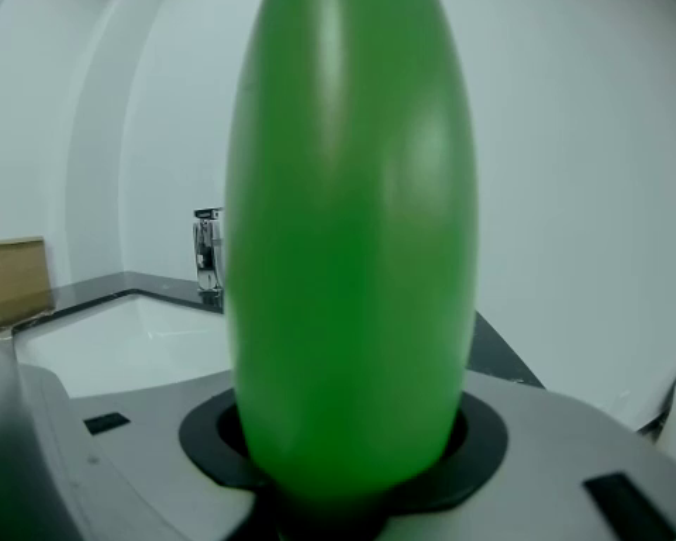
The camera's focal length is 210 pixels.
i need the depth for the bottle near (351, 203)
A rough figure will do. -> 4 cm
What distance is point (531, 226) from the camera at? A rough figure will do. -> 30 cm
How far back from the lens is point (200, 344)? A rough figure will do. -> 25 cm
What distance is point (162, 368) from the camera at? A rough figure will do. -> 19 cm
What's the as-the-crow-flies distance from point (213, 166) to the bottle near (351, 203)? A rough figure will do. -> 52 cm
